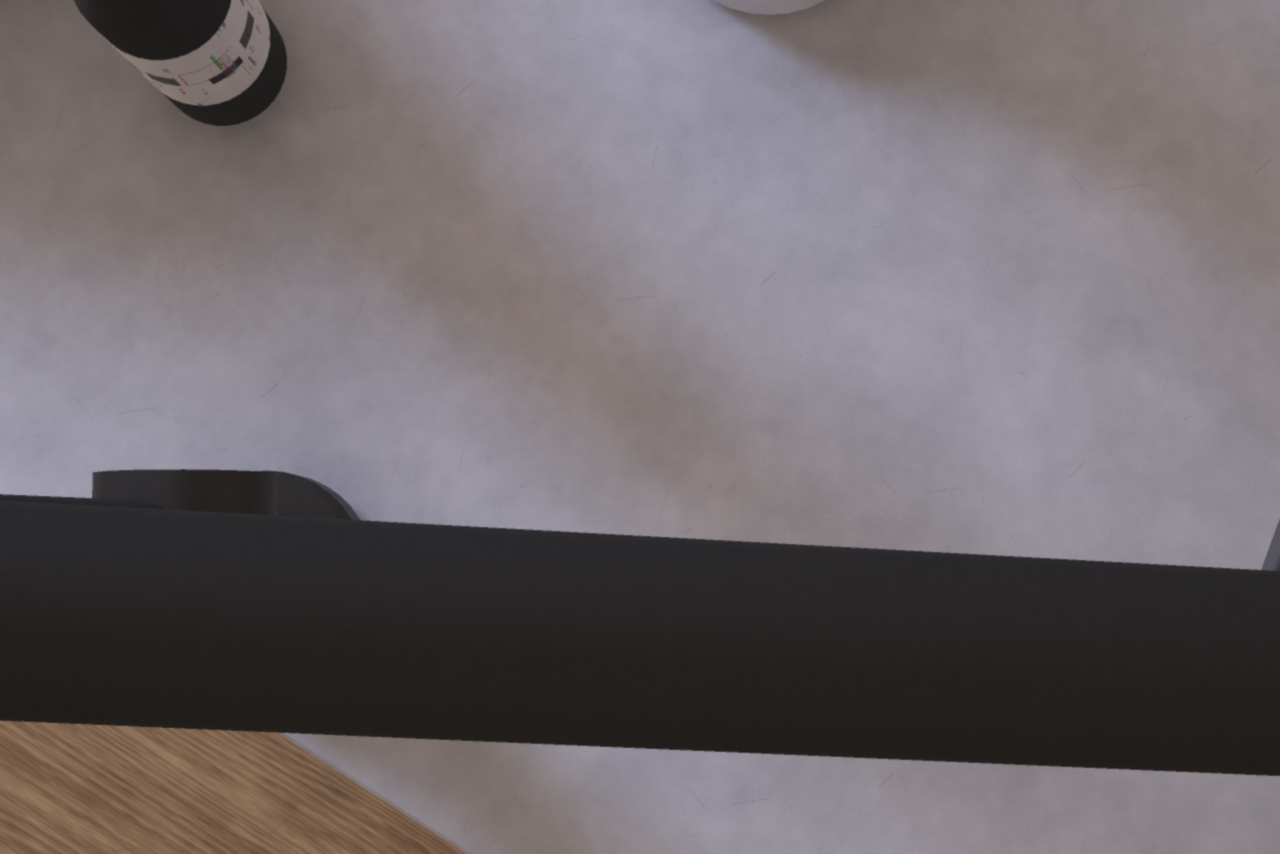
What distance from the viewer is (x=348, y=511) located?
828 millimetres

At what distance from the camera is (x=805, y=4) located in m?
0.855

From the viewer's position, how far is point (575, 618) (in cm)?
42.5

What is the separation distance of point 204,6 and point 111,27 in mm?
36

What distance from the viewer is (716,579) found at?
434 mm

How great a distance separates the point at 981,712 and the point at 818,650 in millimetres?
42

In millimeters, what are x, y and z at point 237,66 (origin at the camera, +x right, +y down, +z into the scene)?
(-173, -155, 795)

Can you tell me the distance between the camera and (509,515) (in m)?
0.851

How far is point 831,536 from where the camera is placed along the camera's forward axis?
0.850m

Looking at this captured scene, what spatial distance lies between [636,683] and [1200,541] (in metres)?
0.495

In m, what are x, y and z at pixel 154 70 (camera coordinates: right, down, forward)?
(-0.201, -0.148, 0.767)

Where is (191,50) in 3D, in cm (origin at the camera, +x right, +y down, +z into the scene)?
(-18.1, -15.2, 74.8)

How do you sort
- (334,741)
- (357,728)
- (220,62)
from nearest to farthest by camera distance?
(357,728) < (220,62) < (334,741)

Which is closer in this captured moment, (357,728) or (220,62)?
(357,728)

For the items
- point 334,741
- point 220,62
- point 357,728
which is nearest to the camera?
point 357,728

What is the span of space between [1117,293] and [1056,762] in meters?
0.446

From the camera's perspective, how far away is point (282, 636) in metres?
0.418

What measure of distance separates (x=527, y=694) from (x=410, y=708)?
27 millimetres

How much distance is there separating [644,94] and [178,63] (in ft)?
0.720

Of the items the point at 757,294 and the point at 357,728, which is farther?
the point at 757,294

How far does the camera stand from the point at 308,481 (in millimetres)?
821

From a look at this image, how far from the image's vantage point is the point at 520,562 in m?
0.431
